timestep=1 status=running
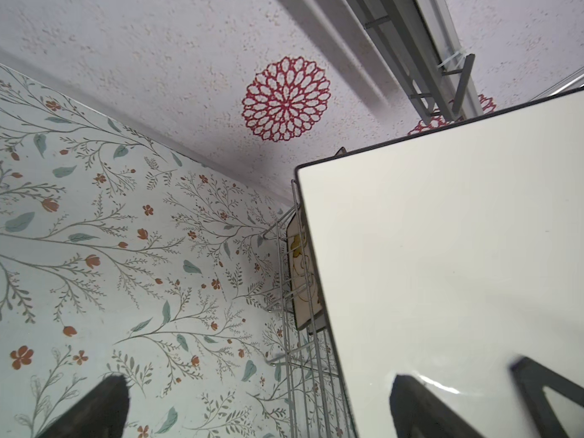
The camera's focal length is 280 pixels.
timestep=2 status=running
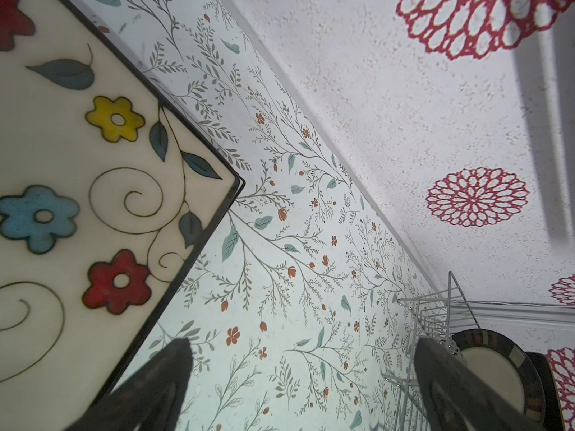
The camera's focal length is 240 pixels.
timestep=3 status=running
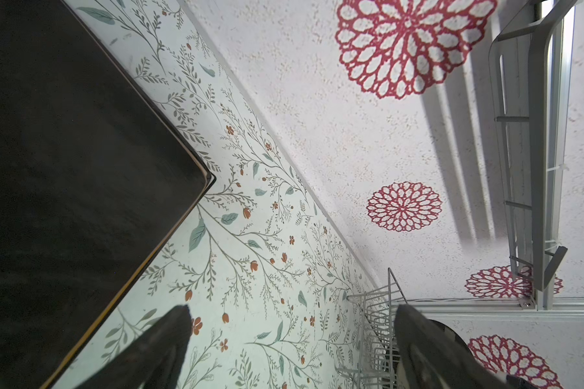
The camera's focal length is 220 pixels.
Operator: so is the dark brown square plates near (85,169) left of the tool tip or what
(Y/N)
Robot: Y
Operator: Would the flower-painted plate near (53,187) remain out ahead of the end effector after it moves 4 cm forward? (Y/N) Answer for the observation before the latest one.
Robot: Y
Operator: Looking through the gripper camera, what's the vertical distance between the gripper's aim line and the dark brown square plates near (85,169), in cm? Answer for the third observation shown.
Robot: up: 3.3 cm
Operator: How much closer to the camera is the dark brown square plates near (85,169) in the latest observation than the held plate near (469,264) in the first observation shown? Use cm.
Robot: 7.6 cm
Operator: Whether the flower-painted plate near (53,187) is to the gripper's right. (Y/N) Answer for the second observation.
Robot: N
